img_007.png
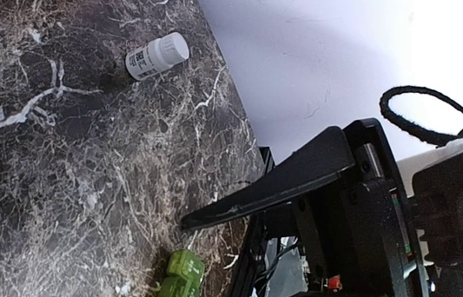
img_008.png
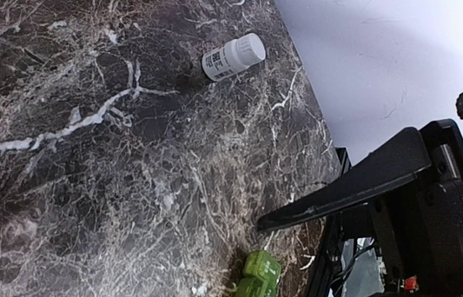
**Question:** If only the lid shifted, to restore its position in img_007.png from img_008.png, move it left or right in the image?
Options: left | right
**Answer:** left

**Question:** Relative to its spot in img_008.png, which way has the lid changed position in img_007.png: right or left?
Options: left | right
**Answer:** left

